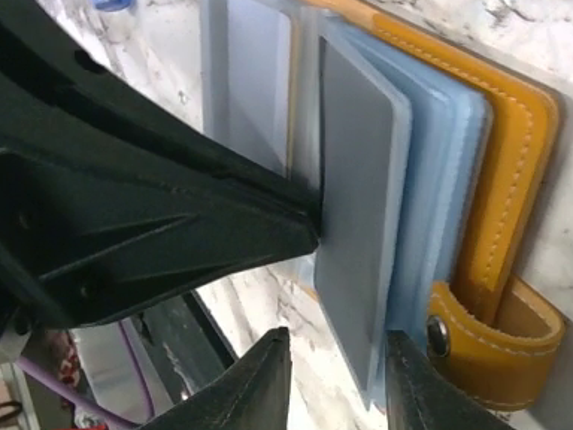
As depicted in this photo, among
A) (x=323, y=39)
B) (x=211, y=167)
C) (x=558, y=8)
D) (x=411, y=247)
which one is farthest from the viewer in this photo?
(x=211, y=167)

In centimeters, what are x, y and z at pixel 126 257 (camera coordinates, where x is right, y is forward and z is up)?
(-4.6, 17.5, -1.3)

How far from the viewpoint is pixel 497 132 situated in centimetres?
11.6

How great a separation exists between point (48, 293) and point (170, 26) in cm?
15.8

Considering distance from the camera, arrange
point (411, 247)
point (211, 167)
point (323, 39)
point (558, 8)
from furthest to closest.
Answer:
point (211, 167), point (323, 39), point (411, 247), point (558, 8)

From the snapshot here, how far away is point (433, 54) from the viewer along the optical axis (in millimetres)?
130

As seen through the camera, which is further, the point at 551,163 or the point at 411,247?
the point at 411,247

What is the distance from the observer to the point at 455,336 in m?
0.123

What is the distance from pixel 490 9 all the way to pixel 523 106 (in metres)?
0.024

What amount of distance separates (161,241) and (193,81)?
124mm

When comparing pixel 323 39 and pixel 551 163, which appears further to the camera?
pixel 323 39

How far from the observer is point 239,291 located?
286 millimetres

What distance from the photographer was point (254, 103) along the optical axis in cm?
19.9

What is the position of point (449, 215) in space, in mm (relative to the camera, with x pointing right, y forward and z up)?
(35, 124, 0)

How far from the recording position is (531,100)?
0.107m

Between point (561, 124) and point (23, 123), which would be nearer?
point (561, 124)

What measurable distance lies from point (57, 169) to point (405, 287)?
0.302 feet

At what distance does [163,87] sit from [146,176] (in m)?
0.169

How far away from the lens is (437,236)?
0.416 feet

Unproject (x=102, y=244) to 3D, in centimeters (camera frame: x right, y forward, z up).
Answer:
(-5.1, 17.1, -0.8)

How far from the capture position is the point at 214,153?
180 mm

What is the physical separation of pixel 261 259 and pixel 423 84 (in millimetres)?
78

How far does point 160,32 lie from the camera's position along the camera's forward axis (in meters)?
0.299
